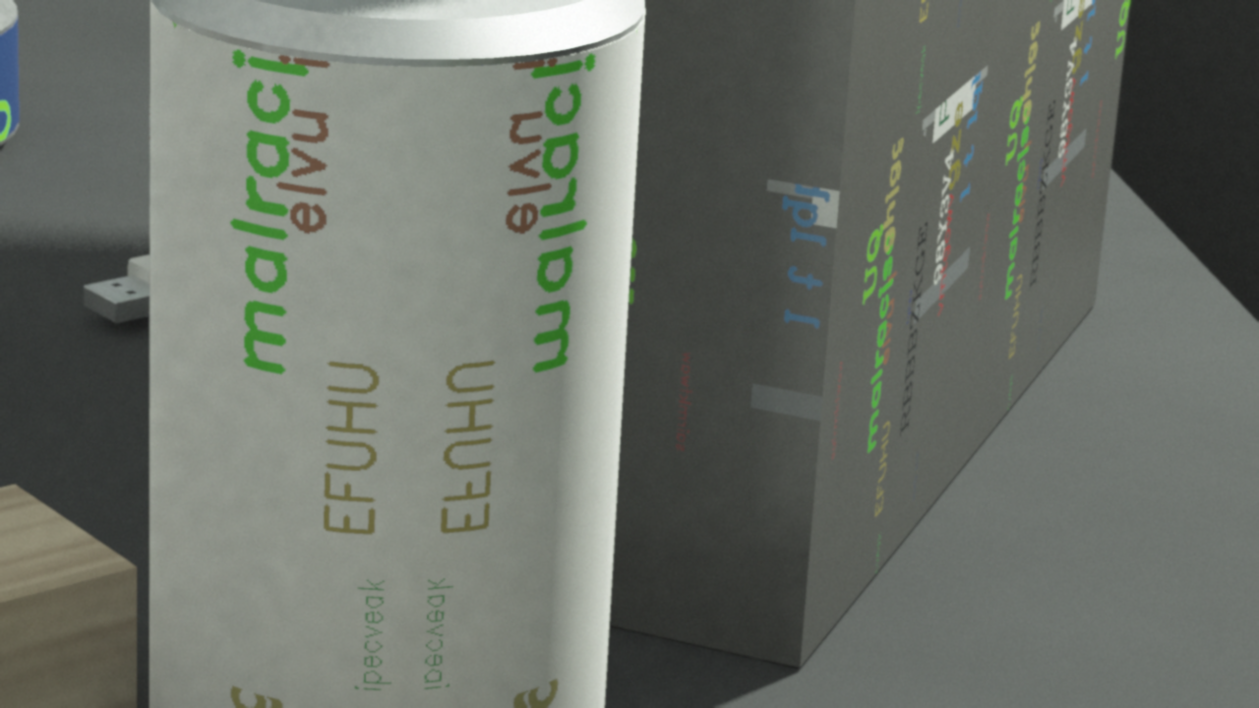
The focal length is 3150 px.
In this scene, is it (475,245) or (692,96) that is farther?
(692,96)

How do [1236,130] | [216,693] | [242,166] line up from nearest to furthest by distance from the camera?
[242,166]
[216,693]
[1236,130]

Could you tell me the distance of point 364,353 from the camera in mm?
405

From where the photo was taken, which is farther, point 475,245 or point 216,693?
point 216,693

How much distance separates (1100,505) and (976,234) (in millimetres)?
56

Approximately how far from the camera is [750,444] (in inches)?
19.42

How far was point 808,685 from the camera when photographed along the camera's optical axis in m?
0.50

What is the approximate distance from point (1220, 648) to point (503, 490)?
0.514ft

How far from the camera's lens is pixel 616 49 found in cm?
40.9

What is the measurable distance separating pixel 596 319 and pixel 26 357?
0.22m

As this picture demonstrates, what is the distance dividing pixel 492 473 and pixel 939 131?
14.0 centimetres

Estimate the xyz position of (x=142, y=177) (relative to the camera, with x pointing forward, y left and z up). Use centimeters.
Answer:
(72.3, 11.2, 4.1)

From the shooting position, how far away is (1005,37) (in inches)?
21.89

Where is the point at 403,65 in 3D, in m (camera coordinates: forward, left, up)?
(0.392, 0.028, 0.036)

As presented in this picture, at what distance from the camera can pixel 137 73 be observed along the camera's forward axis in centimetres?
80.4

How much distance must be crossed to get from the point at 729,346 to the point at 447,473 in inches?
3.46

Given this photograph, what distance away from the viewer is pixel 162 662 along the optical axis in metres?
0.44

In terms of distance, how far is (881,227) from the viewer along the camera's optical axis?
1.643ft

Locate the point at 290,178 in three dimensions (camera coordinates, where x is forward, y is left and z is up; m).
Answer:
(0.399, 0.043, 0.022)

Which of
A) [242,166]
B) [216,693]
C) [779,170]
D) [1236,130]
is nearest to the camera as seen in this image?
[242,166]

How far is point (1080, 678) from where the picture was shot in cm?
50.6

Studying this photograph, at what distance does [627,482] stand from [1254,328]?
0.21 metres

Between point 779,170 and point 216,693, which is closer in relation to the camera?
point 216,693
